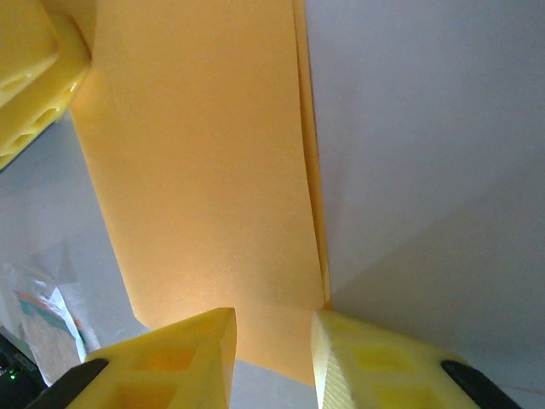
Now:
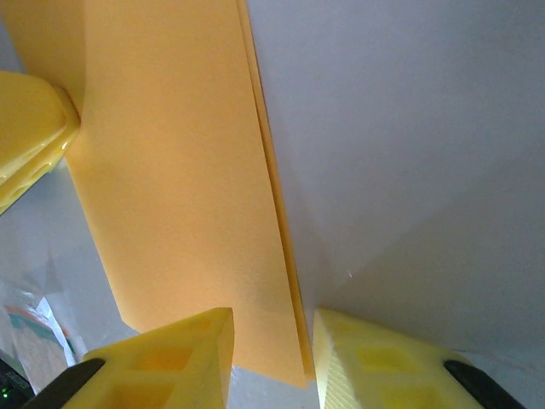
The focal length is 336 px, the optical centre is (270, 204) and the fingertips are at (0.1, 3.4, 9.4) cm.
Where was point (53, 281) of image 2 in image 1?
[66, 272]
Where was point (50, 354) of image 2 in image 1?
[61, 343]
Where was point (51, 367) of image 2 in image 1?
[61, 356]
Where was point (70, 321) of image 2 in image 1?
[82, 312]
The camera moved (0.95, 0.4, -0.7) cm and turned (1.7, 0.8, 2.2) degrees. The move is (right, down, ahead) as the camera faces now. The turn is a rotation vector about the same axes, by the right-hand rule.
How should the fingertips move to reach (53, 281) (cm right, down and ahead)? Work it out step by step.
In image 1: (66, 272)
Lens distortion: small
Without the rotation = (66, 272) rotated by (-1.7, -0.8, -2.2) degrees = (61, 291)
Shift in y = 291 - 281 = 10 px
Pixels from centre = 291 - 204 = 87 px
Depth = (focal length · move down - pixels from centre · move ahead) / shift = (336 · 0.4 - 87 · (-0.7)) / 10 = (134.4 - (-60.9)) / 10 = 195.3 / 10 = 19.5 cm
Right of the camera ≈ -12.8 cm
Down from the camera ≈ 4.5 cm
Offset = (right, down, depth) - fingertips = (-12.8, 4.5, 19.5) - (0.1, 3.4, 9.4) = (-12.9, 1.1, 10.1) cm
If I closed now, would that point be between the fingertips? no
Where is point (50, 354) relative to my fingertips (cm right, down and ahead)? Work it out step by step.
In image 1: (61, 343)
Lens distortion: small
Without the rotation = (61, 343) rotated by (-1.7, -0.8, -2.2) degrees = (57, 364)
Shift in y = 364 - 354 = 10 px
Pixels from centre = 364 - 204 = 160 px
Depth = (focal length · move down - pixels from centre · move ahead) / shift = (336 · 0.4 - 160 · (-0.7)) / 10 = (134.4 - (-112)) / 10 = 246.4 / 10 = 24.6 cm
Right of the camera ≈ -16.4 cm
Down from the camera ≈ 11.2 cm
Offset = (right, down, depth) - fingertips = (-16.4, 11.2, 24.6) - (0.1, 3.4, 9.4) = (-16.5, 7.8, 15.2) cm
If I closed now, would that point be between the fingertips? no
